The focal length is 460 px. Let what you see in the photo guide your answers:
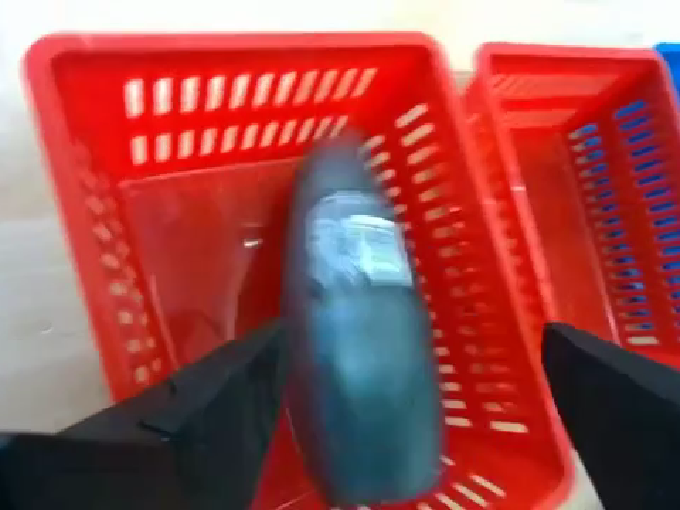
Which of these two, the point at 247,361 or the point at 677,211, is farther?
the point at 677,211

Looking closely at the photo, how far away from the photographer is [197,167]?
0.575 feet

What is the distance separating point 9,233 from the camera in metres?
0.147

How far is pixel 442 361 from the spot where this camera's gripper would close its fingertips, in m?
0.083

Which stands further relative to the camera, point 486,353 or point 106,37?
point 486,353

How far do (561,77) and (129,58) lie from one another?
0.167 m

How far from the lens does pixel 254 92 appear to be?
5.81 inches

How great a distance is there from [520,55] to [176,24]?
0.417 feet

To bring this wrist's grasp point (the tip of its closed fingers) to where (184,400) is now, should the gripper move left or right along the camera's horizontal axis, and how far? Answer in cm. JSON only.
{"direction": "left", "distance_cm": 4.1}

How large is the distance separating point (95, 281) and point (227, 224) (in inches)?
2.77

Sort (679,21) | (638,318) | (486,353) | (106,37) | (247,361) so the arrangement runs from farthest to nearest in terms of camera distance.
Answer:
(679,21)
(638,318)
(486,353)
(106,37)
(247,361)

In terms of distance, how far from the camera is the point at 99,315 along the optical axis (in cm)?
11.0

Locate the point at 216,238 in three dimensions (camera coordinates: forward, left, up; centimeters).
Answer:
(17.4, 4.6, 0.6)

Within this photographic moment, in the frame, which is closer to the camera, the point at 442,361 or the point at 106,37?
the point at 106,37

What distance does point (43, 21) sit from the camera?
0.515 feet

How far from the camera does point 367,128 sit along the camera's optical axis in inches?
7.41

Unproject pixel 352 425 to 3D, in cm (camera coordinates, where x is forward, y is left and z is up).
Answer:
(11.4, -0.3, -4.3)

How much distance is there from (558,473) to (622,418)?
7.6cm

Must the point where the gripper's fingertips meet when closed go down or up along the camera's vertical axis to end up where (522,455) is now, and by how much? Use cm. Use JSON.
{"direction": "down", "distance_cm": 4.9}

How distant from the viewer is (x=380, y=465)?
11.3cm

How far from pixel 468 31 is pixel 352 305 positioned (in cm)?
18.6

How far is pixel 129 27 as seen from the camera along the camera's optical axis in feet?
0.546

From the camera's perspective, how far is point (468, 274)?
16.3cm

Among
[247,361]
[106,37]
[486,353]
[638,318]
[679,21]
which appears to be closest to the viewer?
[247,361]

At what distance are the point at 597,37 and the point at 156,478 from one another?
1.163 feet

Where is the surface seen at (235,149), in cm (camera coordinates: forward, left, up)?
(17.3, 3.8, 3.9)

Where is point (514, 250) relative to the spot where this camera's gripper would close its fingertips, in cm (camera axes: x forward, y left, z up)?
(4.6, -4.2, 2.2)
